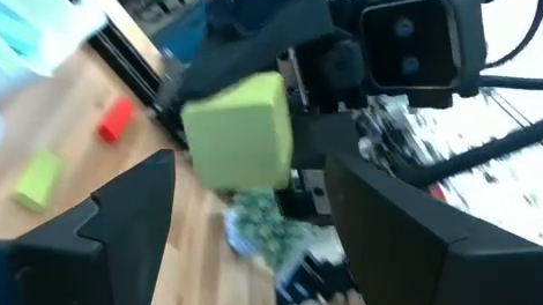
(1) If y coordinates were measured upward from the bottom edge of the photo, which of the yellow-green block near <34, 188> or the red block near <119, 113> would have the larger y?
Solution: The red block
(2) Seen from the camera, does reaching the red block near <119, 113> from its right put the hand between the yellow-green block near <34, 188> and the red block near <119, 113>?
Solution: No
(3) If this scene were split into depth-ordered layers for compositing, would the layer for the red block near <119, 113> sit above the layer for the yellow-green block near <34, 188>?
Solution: No
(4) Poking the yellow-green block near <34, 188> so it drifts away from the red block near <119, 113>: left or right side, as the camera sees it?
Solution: Right
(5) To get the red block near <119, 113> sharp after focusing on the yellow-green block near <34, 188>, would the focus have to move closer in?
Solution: No
